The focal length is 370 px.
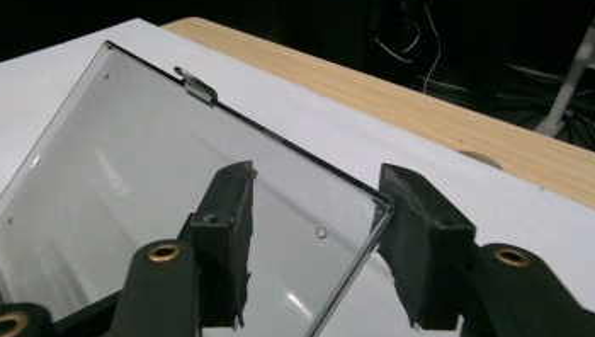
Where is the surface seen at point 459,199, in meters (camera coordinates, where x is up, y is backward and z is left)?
(-0.021, -0.254, -0.109)

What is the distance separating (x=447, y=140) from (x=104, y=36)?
1.618 feet

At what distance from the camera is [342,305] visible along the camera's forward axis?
19.9cm

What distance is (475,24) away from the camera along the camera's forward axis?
5.128 ft

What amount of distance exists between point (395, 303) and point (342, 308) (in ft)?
0.09

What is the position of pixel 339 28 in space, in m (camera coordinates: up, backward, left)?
(0.528, -1.392, -0.155)

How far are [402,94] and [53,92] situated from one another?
15.44 inches

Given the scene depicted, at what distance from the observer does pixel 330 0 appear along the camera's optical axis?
1.34 meters

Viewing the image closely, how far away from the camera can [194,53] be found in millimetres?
467

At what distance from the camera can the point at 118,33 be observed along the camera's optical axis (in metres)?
0.54

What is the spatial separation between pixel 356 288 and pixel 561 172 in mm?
206

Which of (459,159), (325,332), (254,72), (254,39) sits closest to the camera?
(325,332)

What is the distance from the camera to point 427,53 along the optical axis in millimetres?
1719

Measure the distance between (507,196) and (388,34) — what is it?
144.7cm

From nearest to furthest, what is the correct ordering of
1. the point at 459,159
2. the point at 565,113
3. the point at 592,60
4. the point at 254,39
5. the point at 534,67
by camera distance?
the point at 459,159 → the point at 254,39 → the point at 592,60 → the point at 565,113 → the point at 534,67

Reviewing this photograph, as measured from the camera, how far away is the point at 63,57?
18.84 inches

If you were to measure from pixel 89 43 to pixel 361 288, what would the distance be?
1.693 feet

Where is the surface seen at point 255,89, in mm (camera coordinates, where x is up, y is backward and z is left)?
(83, -386, 44)

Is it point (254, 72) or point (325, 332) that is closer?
point (325, 332)

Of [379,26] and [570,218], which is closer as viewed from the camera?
[570,218]

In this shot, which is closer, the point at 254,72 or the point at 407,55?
the point at 254,72

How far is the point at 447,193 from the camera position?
0.849 ft

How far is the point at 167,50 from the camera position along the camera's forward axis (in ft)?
1.57
